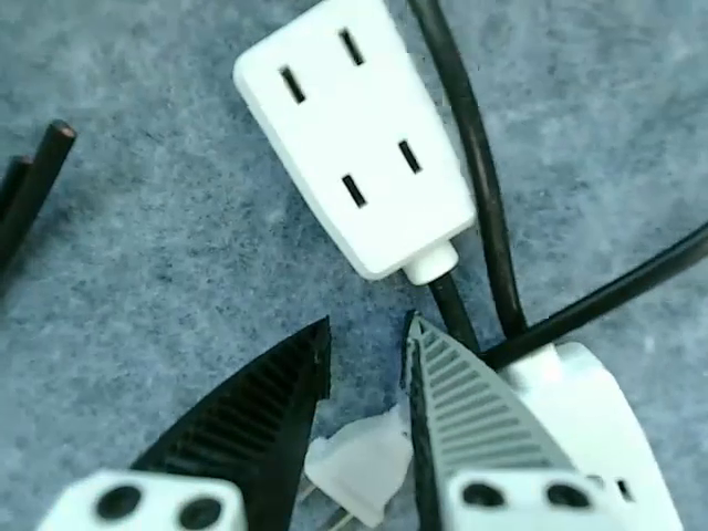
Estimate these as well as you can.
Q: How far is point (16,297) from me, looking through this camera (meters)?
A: Depth: 0.131 meters.
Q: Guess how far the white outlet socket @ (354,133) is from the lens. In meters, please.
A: Estimated at 0.107 meters.
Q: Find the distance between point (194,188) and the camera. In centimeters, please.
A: About 12.5 centimeters from the camera.
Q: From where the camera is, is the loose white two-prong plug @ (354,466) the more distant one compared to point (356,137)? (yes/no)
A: yes
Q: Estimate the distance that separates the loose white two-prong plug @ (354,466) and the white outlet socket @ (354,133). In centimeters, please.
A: I get 8.6 centimeters.
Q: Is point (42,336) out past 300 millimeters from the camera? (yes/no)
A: no
